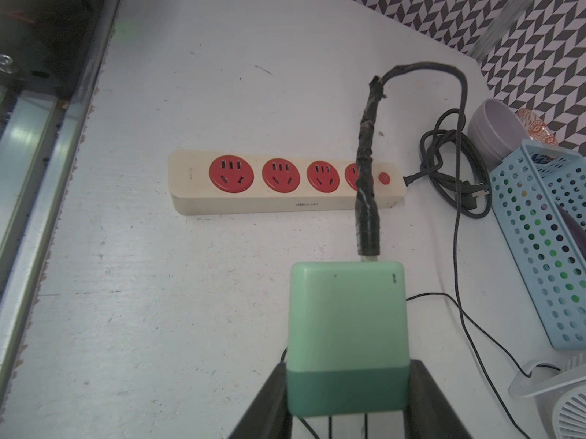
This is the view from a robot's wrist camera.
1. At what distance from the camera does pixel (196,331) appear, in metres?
It's 0.206 m away.
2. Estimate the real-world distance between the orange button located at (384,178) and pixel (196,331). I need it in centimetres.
About 24.8 cm, straight-line.
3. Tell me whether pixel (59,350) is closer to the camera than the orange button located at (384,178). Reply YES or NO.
YES
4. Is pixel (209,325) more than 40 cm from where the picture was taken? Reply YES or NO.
NO
